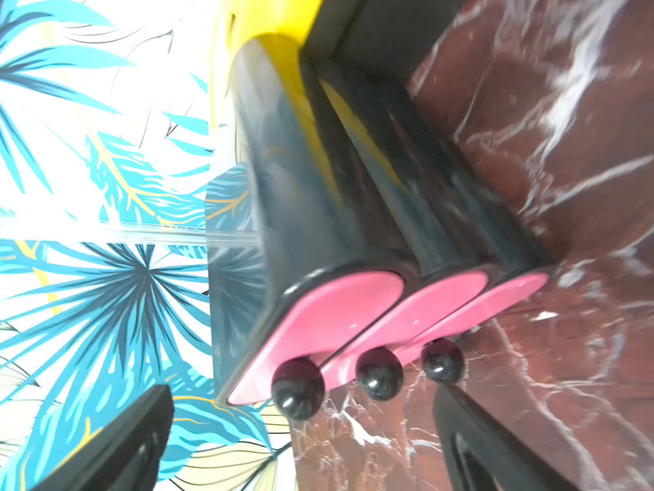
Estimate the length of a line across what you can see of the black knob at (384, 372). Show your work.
Physical size ≈ 2.9 cm
Opposite edges: (358, 382), (401, 367)
Size in the image = √((401 − 358)² + (382 − 367)²) = 46 px
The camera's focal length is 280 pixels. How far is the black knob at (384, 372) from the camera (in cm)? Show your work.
Distance = focal length × physical size / size in the image = 280 × 2.9 / 46 = 17.7 cm
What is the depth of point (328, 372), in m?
0.20
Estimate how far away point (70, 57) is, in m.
0.37
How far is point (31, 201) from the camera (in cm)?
54.6
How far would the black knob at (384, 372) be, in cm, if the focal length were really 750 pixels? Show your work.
Distance = focal length × physical size / size in the image = 750 × 2.9 / 46 = 47.3 cm
